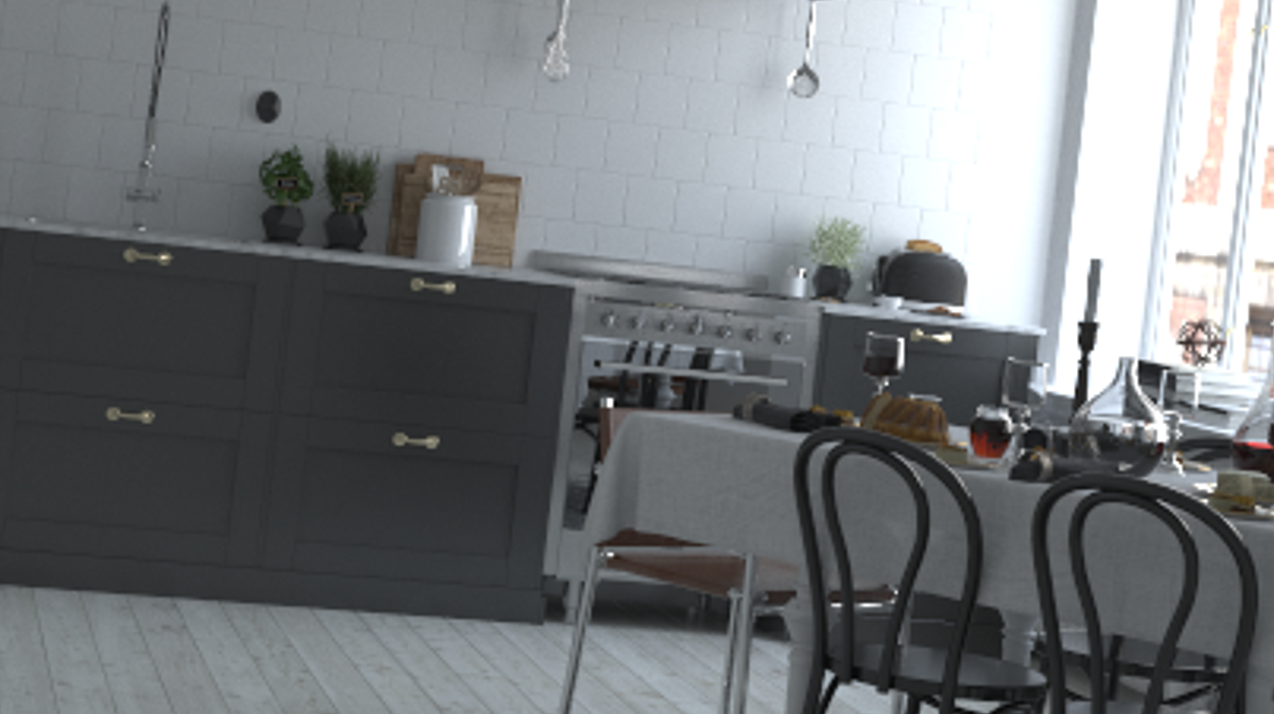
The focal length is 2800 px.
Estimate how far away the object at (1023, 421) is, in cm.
553.9
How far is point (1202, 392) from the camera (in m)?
8.364
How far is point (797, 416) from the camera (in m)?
5.907
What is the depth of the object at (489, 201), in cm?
885.5
